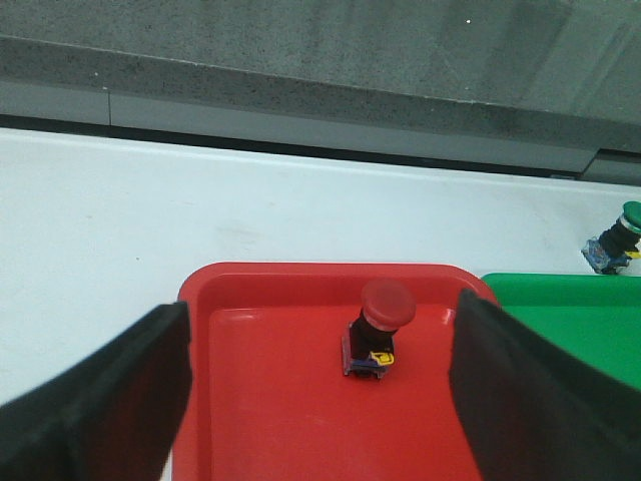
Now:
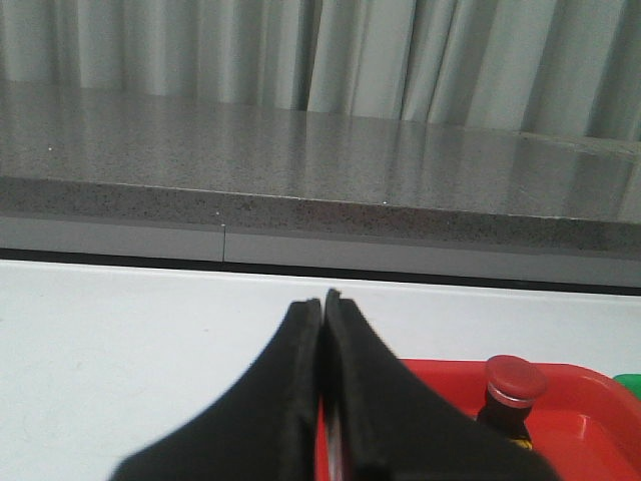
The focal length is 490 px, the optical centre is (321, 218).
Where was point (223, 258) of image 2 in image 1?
[110, 121]
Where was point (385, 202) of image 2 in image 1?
[296, 74]
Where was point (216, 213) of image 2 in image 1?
[95, 74]
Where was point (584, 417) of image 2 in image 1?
[450, 310]
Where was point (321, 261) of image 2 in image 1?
[223, 131]
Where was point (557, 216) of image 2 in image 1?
[472, 101]
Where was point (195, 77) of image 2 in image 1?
out of view
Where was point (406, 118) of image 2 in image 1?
out of view
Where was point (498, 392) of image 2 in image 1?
[370, 318]
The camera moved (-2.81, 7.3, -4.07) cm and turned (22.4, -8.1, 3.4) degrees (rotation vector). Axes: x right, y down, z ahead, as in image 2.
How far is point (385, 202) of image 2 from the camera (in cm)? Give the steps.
In image 1: (296, 74)
Lens distortion: small
Corrected for the turn = (296, 74) rotated by (-22.4, 8.1, -3.4) degrees = (363, 269)
Disparity in y = 269 − 202 = 67 px
Pixels from centre = 269 − 218 = 51 px
Depth = (focal length × move down − pixels from centre × move ahead) ÷ disparity = (490 × 7.3 − 51 × (-4.07)) ÷ 67 = (3577 − (-207.57)) ÷ 67 = 3784.57 ÷ 67 = 56.5 cm
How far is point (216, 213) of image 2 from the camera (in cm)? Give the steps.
In image 1: (95, 74)
Lens distortion: small
Corrected for the turn = (95, 74) rotated by (-22.4, 8.1, -3.4) degrees = (178, 283)
Disparity in y = 283 − 213 = 70 px
Pixels from centre = 283 − 218 = 65 px
Depth = (focal length × move down − pixels from centre × move ahead) ÷ disparity = (490 × 7.3 − 65 × (-4.07)) ÷ 70 = (3577 − (-264.55)) ÷ 70 = 3841.55 ÷ 70 = 54.9 cm
